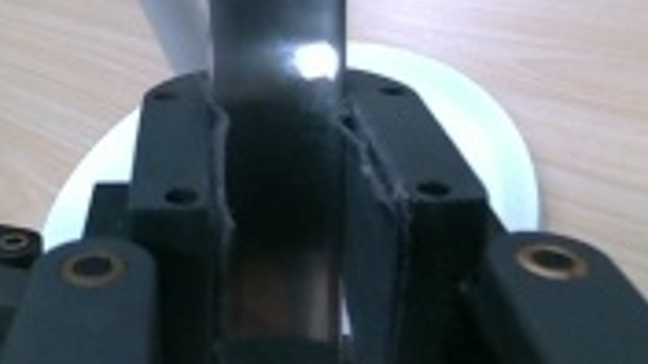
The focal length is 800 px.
In camera coordinates, pixel 590,336 has a depth of 67mm.
In camera coordinates, pixel 425,130 has a depth of 92mm.
In camera coordinates, pixel 270,358 has a depth of 91mm.
